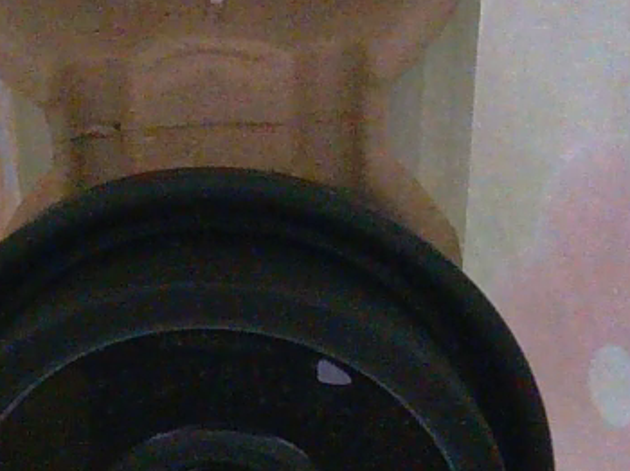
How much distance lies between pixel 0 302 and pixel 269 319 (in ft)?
0.121

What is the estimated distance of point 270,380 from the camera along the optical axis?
72 mm

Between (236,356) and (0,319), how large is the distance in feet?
0.108

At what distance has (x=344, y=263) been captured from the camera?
0.088 meters

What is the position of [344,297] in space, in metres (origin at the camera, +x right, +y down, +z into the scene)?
(0.003, 0.007, 0.075)

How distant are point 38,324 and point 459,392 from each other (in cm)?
4.4

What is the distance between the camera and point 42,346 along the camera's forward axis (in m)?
0.068

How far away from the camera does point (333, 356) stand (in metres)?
0.072

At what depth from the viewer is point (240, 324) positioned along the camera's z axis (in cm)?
7.0

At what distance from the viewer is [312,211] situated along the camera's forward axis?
0.087 meters

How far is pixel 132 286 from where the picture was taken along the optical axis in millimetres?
69

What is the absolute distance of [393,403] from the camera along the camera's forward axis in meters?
0.074

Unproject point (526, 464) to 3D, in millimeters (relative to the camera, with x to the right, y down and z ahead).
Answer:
(28, 31, 98)

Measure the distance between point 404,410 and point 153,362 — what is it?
2.6 centimetres

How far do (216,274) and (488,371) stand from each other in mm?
42

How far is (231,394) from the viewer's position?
72 mm

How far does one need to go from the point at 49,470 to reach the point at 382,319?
0.128ft

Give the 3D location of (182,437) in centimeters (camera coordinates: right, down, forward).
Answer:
(-1.4, 2.1, 7.2)
